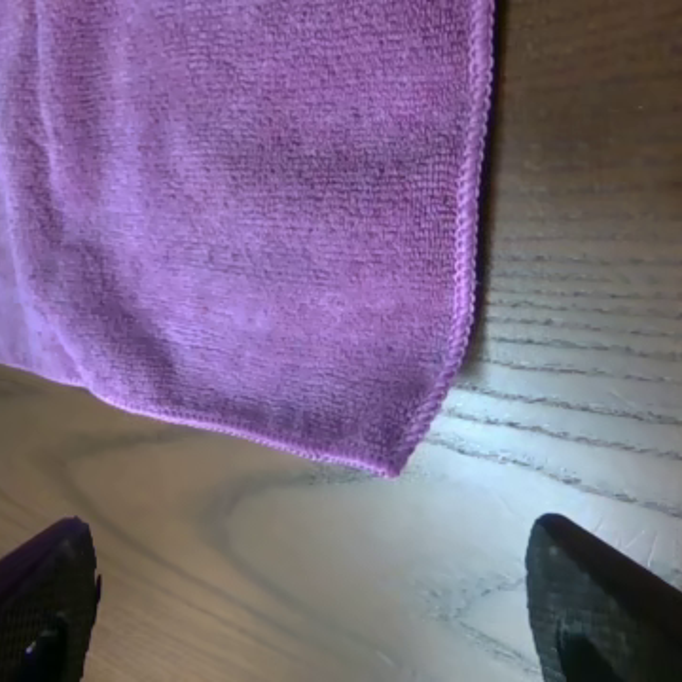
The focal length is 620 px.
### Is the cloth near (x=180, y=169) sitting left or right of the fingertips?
left

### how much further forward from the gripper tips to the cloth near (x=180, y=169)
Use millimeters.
123

